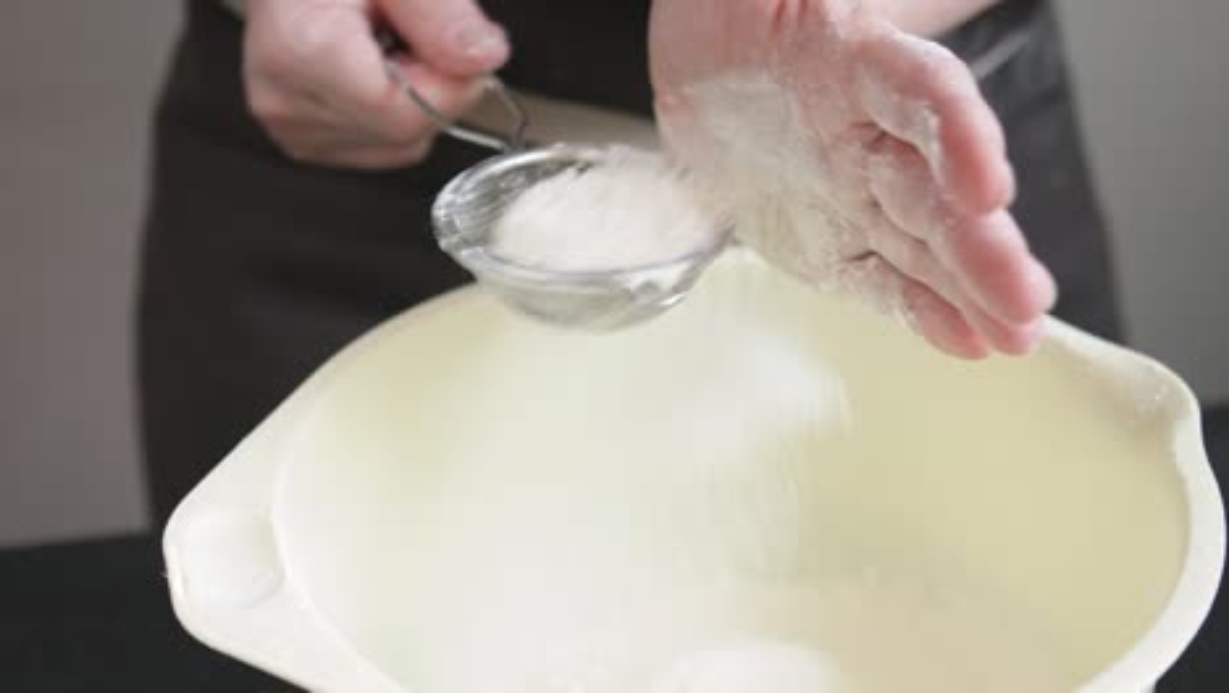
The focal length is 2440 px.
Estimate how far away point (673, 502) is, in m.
0.907
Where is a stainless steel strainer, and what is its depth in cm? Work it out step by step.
Position in the image: (539, 284)
Edges: (389, 74), (652, 316)
Size in the image = √((652 - 389)² + (316 - 74)²) = 357 px
Physical size ≈ 12.0 cm
Distance = focal length × physical size / size in the image = 2440 × 12.0 / 357 = 82.0 cm
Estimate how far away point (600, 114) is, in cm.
95.4
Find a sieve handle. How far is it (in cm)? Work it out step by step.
Position in the image: (447, 122)
Edges: (376, 40), (523, 143)
Size in the image = √((523 - 376)² + (143 - 40)²) = 179 px
Physical size ≈ 6.8 cm
Distance = focal length × physical size / size in the image = 2440 × 6.8 / 179 = 92.7 cm
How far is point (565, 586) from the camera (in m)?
0.897
